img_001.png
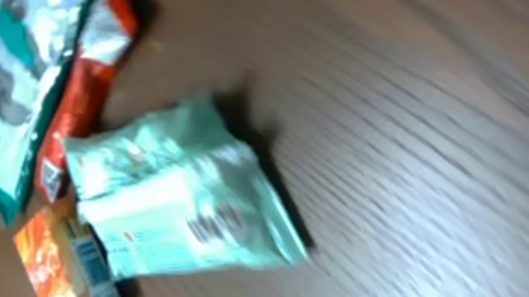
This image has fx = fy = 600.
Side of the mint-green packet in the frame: left.
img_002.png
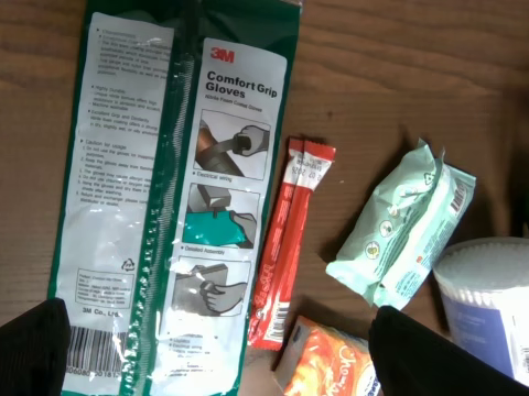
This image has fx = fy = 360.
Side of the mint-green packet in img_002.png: right.
